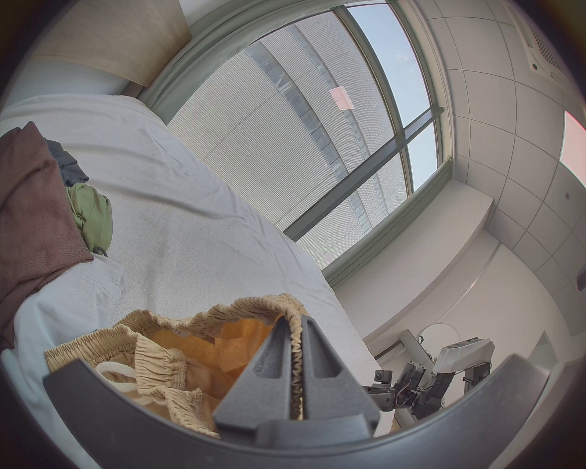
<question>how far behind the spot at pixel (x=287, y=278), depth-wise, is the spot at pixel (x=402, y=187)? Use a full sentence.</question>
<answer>The camera's distance to the spot at pixel (x=402, y=187) is greater than its distance to the spot at pixel (x=287, y=278) by 1.04m.</answer>
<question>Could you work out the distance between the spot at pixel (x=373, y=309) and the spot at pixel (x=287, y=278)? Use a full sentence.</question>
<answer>Measured in 3D, the distance from the spot at pixel (x=373, y=309) to the spot at pixel (x=287, y=278) is 1.56m.</answer>
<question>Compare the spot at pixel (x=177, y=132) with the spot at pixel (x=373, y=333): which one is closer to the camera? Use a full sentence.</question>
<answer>Between the spot at pixel (x=177, y=132) and the spot at pixel (x=373, y=333), the one closer to the camera is the spot at pixel (x=177, y=132).</answer>
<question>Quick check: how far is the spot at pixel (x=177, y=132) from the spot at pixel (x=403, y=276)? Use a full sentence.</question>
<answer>From the spot at pixel (x=177, y=132) to the spot at pixel (x=403, y=276) it is 2.56m.</answer>
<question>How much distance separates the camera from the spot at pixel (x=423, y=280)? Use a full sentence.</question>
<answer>Along the camera's viewing axis, the spot at pixel (x=423, y=280) is 1.49m out.</answer>
